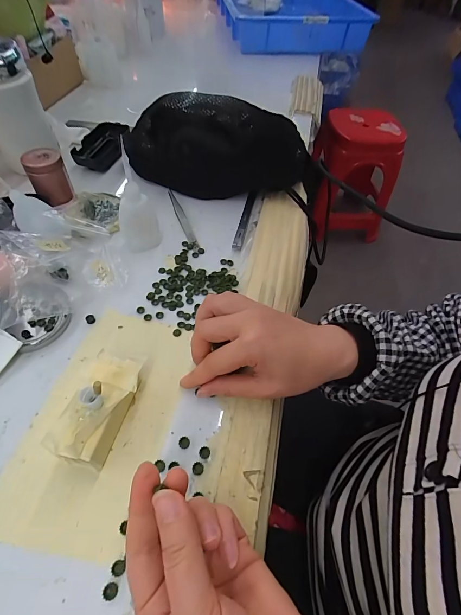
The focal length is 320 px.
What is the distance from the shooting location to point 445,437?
0.200 m

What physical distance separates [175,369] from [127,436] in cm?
6.9

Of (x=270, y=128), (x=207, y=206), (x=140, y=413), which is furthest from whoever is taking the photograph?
(x=207, y=206)

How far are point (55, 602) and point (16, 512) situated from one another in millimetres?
64

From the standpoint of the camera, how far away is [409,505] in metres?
0.197

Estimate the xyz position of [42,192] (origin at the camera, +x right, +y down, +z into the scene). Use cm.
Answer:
(-23.9, -14.6, 40.5)

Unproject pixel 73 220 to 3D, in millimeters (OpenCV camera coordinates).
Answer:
(-173, -95, 352)

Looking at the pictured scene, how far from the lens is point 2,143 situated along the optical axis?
435 mm

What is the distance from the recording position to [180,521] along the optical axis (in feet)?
0.524

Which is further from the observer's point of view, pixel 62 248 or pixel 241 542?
pixel 62 248

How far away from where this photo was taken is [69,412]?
23.8cm

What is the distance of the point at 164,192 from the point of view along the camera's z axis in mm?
460

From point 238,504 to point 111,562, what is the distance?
92mm

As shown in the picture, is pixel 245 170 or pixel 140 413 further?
pixel 245 170

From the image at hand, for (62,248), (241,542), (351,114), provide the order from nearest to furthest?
(241,542)
(62,248)
(351,114)

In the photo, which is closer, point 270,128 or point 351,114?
point 270,128

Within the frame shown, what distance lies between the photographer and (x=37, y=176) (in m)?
0.387

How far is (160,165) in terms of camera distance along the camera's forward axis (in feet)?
1.444

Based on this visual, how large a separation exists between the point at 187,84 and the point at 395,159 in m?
0.874

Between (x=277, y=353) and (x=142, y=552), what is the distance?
0.145 meters

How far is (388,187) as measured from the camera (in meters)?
1.411

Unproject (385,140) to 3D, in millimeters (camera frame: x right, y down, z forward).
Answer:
(634, -683, 1304)

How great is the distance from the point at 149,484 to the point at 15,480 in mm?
142
